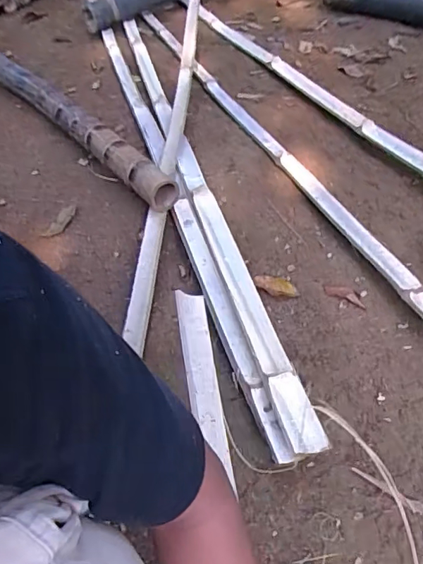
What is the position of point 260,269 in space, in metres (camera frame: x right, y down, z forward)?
(0.103, -0.024, 1.069)

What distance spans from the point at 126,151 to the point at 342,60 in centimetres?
103.6

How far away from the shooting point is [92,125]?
129.9cm

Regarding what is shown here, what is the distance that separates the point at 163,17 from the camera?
220.5 cm

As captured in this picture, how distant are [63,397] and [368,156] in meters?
1.31

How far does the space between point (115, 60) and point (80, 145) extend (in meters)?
0.65

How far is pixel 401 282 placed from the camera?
0.96 meters

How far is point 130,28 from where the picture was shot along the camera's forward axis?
201.1 centimetres

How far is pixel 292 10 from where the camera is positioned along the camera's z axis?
2.26 metres

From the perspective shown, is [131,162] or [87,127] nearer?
[131,162]

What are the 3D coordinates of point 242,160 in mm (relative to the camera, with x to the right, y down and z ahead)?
(80, -307, 1325)

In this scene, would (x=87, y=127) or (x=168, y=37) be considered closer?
(x=87, y=127)

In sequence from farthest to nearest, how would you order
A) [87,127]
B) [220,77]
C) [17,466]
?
[220,77], [87,127], [17,466]

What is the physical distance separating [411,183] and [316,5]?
1.33 m

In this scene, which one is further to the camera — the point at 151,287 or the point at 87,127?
the point at 87,127

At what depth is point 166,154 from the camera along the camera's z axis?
1.36m

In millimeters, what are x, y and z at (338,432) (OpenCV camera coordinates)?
(196, 234, 760)

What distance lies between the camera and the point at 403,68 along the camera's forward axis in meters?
1.76

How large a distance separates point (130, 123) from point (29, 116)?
0.31 metres

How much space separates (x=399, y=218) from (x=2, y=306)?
1.10 m

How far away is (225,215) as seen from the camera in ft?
3.74

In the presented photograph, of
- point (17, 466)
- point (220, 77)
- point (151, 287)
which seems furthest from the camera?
point (220, 77)

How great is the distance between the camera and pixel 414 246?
1.08m
